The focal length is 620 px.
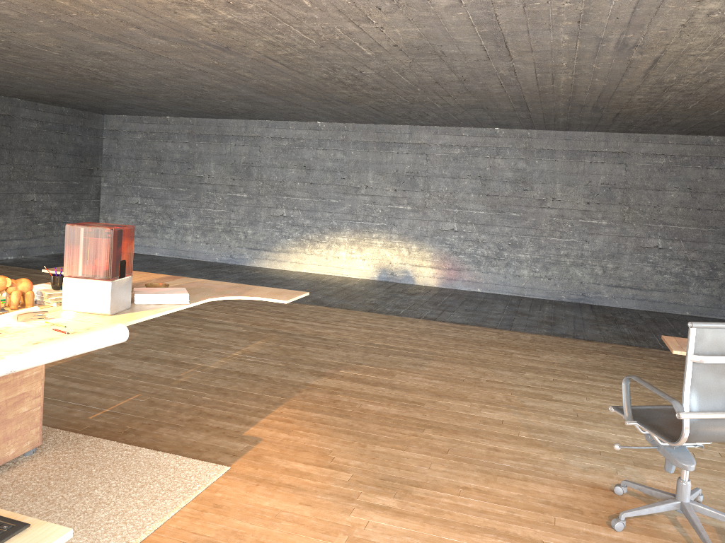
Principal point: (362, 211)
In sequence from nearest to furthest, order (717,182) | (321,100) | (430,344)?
(430,344) < (321,100) < (717,182)

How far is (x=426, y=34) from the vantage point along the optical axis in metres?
4.11

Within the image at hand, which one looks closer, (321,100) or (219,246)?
(321,100)

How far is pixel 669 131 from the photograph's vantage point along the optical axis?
8723mm

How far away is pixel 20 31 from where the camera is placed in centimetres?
486

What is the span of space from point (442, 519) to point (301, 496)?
667 mm

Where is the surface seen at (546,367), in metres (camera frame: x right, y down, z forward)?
(1.62, 1.38, 5.50)

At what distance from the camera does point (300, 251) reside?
1084cm

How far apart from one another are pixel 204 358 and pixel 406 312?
3.33 metres

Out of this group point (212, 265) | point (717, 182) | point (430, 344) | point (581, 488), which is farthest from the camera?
point (212, 265)

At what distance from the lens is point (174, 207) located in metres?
11.6

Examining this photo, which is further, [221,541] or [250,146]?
[250,146]

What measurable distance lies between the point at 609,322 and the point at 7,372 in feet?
24.2

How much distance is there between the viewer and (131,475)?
306 centimetres

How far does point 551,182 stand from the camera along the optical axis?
9.57m

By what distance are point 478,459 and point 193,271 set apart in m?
7.37

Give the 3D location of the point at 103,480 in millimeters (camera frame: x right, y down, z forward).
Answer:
(-1238, 1291, 2990)

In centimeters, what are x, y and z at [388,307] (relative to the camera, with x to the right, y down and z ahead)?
(34, 126, 818)

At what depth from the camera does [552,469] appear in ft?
11.3

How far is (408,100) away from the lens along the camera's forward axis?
725 centimetres

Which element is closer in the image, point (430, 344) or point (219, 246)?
point (430, 344)

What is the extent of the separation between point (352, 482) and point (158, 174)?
31.3 ft

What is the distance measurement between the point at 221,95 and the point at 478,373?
4795 mm
